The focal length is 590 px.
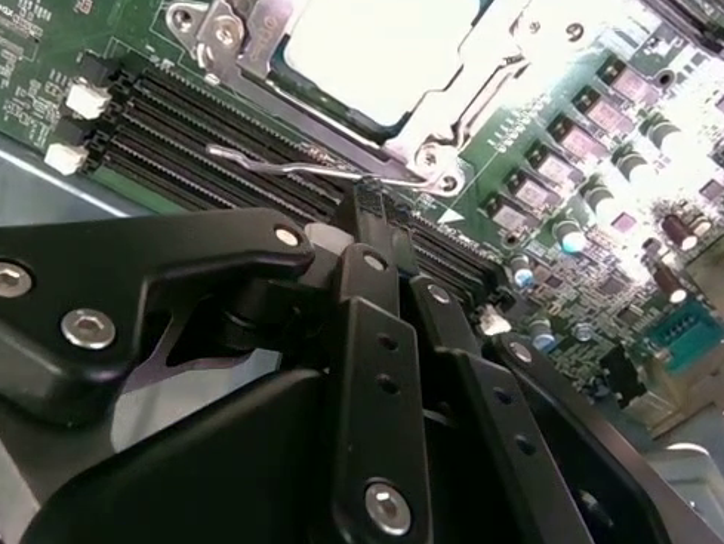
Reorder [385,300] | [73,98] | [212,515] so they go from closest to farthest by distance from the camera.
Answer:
[212,515] → [385,300] → [73,98]

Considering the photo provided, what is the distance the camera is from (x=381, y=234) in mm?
138

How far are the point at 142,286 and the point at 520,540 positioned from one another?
0.06 meters

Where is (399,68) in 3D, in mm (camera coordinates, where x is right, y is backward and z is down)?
(10, -162, -56)

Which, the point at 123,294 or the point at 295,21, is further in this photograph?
the point at 295,21

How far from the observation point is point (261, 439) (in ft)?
0.24

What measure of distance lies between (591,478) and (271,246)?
6.6cm

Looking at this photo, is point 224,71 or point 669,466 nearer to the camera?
point 224,71

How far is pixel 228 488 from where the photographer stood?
0.06 metres

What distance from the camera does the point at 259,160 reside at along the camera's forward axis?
0.18m

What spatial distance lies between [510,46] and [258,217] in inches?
3.72

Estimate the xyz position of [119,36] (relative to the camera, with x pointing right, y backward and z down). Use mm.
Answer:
(-69, -162, -67)

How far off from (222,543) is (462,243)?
0.16 meters

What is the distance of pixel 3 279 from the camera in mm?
69

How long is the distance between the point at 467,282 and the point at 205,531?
162mm

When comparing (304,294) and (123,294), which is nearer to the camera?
(123,294)

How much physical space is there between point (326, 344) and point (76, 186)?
129mm

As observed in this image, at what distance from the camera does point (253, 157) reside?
0.601 ft

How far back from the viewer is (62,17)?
15.9 centimetres

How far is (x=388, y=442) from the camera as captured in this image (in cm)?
7.2

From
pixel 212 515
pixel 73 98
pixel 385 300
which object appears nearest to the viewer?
pixel 212 515

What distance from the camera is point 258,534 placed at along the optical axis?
61 mm

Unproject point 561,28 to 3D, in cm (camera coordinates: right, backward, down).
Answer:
(5.5, -16.3, -6.7)
